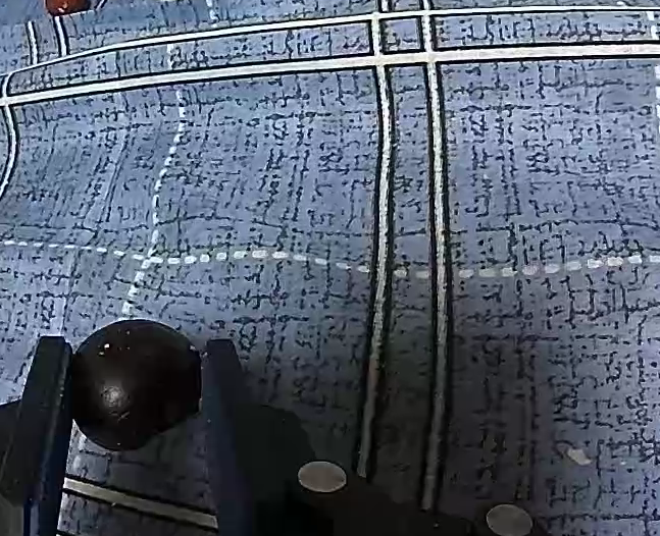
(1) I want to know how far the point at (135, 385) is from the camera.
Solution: 110 millimetres
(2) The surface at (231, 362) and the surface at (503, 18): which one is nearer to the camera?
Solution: the surface at (231, 362)
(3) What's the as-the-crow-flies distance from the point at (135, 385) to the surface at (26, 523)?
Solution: 43 millimetres
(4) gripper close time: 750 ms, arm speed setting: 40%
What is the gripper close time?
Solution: 750 ms
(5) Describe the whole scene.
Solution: A dark, round, slightly shiny object sits between two dark gripper fingers at the lower left. Beneath it is a blue cloth with a black crosshatch-like pattern, pale lines and dashed white lines. A small part of a reddish object shows at the top left edge.
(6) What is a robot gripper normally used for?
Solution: Grasping and holding objects.
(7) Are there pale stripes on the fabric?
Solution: Yes, there are.
